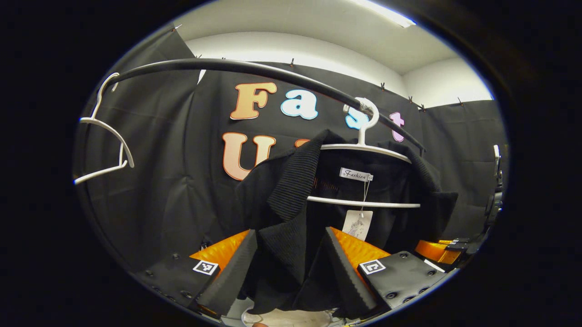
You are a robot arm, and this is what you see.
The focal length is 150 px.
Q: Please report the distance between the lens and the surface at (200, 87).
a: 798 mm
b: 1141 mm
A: a
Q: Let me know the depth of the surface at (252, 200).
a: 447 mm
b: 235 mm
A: b
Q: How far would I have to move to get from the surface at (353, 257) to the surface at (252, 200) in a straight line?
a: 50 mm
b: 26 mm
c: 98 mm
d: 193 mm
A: d
